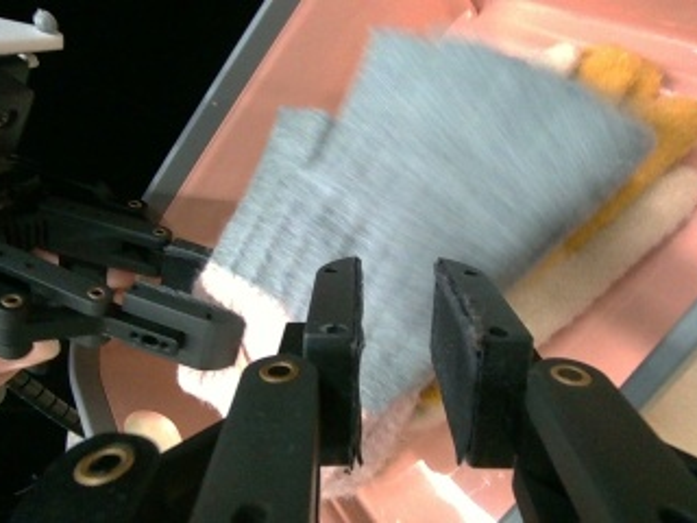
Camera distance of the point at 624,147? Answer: 0.132 m.
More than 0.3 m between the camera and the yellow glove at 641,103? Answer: No.
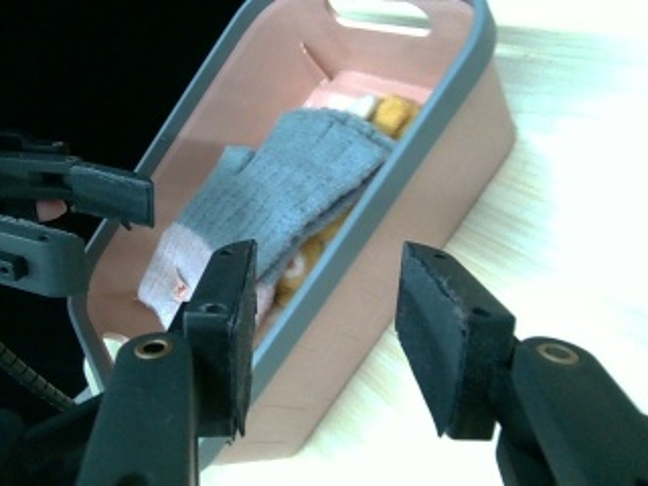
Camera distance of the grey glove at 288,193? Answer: 0.233 m.
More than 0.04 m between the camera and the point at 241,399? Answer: Yes.
